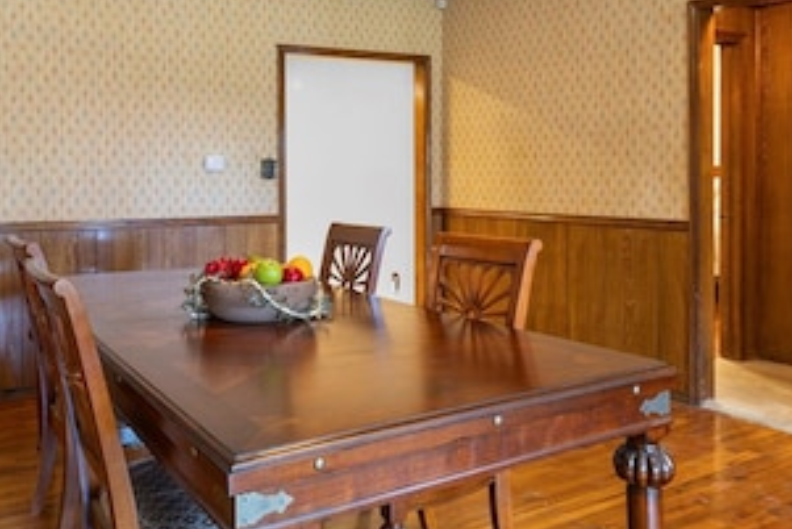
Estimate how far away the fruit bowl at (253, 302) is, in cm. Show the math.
Edge pixels: (201, 301), (322, 304)
True size: about 32.6 cm
Size in pixels = sqrt((322 - 201)^2 + (304 - 301)^2) = 121 px
Focal length: about 770 px
Distance from the camera = focal length * true size / size in pixels = 770 * 32.6 / 121 = 207.5 cm
